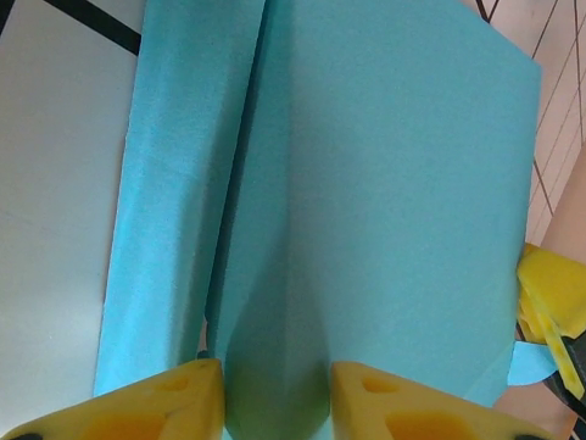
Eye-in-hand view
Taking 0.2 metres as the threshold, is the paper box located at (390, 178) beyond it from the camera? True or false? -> false
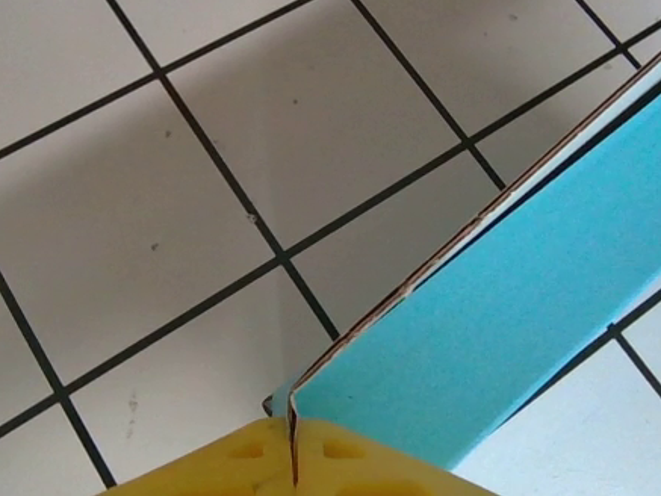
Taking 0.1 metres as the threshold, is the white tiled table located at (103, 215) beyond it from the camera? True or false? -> true
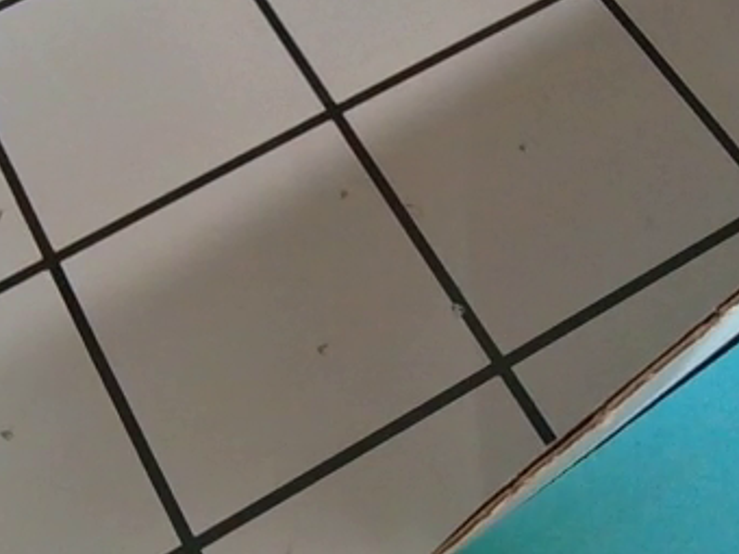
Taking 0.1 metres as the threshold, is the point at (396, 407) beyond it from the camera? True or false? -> true
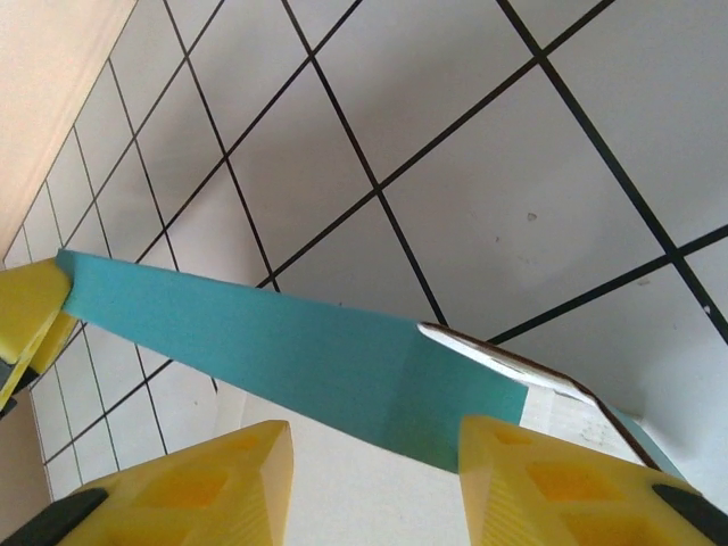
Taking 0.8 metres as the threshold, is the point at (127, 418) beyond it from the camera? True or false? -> false
